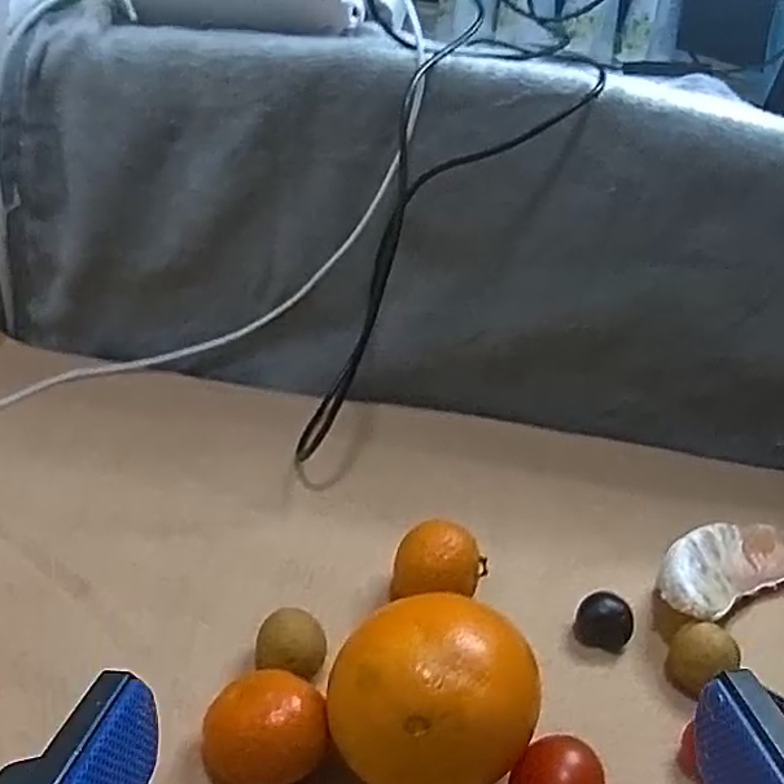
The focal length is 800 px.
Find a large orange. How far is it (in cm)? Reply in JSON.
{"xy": [430, 688], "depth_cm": 20.7}
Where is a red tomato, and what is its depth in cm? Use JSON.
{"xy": [560, 782], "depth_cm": 22.4}
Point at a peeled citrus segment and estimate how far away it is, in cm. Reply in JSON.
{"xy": [712, 565], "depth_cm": 31.9}
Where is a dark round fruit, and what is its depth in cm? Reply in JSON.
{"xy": [604, 623], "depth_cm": 30.1}
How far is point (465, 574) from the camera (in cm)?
30.0
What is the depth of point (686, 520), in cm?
38.3
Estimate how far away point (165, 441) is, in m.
0.379
